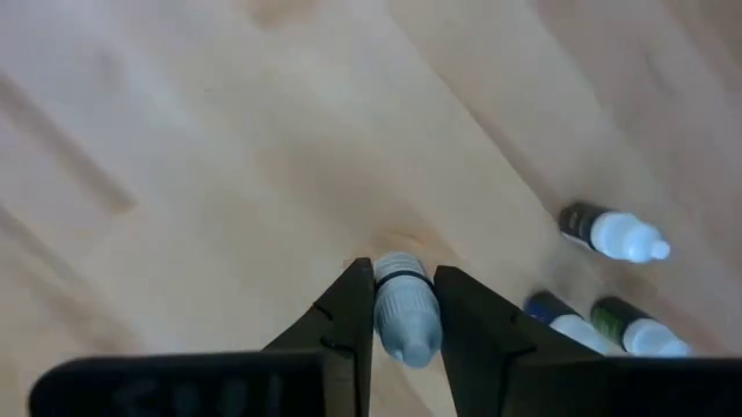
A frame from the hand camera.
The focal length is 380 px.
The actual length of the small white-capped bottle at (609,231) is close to 4.6 cm.
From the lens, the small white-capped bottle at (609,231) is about 14.1 cm away.
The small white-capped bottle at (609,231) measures 1.7 cm across.
